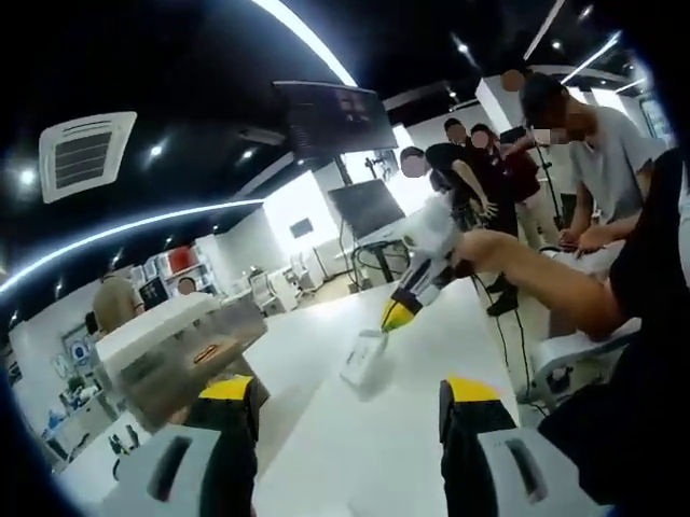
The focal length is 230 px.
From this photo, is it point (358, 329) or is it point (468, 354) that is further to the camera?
point (358, 329)

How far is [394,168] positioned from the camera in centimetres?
158.9

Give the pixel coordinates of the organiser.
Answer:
(178, 350)

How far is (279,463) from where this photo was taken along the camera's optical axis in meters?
0.209

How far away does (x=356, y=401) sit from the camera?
0.965 feet

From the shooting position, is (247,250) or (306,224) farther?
(247,250)

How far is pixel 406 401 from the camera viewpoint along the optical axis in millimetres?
255

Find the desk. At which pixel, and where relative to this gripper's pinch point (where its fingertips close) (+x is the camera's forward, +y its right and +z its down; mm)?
(322, 442), offset (109, -31, 167)

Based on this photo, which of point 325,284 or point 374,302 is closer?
point 374,302

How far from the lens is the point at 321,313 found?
74.9cm

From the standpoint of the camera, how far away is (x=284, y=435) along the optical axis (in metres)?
0.263

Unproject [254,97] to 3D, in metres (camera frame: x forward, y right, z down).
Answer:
(1.961, -1.135, -2.124)

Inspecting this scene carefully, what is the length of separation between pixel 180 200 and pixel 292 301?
114.82 inches

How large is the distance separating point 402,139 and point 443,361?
4.699 m

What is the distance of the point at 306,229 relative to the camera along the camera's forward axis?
4.883 m

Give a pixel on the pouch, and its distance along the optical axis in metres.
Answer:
[364, 361], 0.348 metres

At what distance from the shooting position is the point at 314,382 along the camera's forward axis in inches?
14.91

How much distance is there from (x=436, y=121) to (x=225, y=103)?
3880 millimetres

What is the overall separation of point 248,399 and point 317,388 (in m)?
0.310

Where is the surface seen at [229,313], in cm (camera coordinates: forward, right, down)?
(25.3, -15.0, 5.1)
